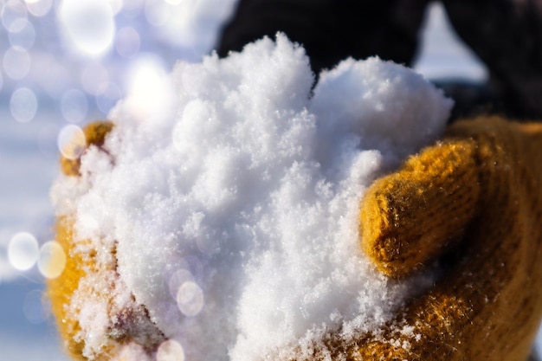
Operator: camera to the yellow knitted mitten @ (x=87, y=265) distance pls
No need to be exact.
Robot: 36 centimetres
